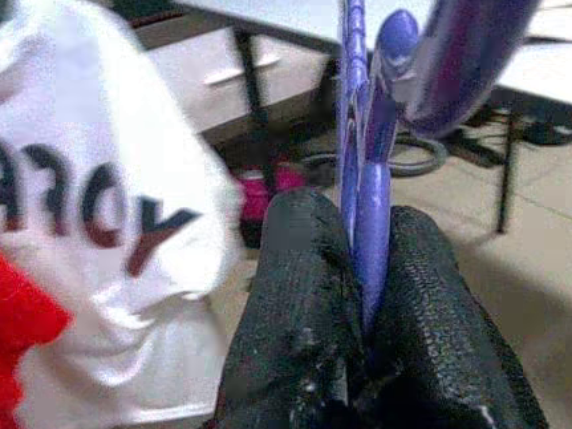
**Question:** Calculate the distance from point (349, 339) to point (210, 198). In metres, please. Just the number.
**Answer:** 0.498

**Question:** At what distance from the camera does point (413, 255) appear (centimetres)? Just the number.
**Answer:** 7.2

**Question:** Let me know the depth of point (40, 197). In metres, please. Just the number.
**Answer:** 0.554

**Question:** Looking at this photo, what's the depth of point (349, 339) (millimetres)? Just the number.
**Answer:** 62

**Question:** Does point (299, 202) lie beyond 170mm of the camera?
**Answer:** Nope

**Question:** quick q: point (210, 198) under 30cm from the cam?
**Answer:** Nope

